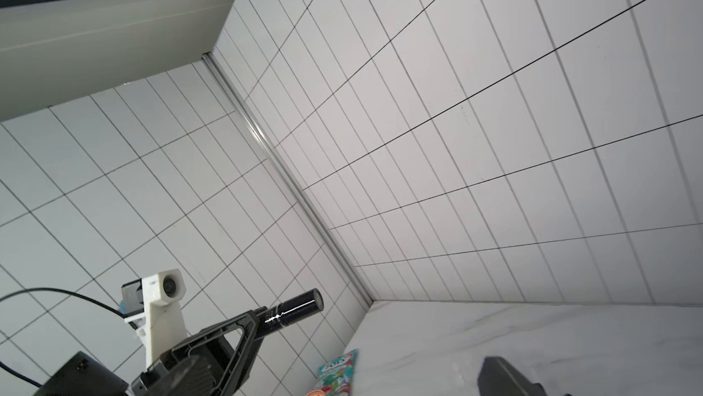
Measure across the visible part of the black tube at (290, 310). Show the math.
True size ≈ 6.4 cm
Endpoints: (259, 325), (321, 297)
Size in the image = √((321 − 259)² + (325 − 297)²) = 68 px
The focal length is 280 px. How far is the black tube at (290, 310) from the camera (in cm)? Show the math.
Depth = focal length × true size / size in the image = 280 × 6.4 / 68 = 26.4 cm
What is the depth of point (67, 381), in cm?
25.3
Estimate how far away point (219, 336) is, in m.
0.253
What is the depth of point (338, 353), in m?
0.969
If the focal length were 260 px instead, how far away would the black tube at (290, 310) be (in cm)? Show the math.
Depth = focal length × true size / size in the image = 260 × 6.4 / 68 = 24.5 cm
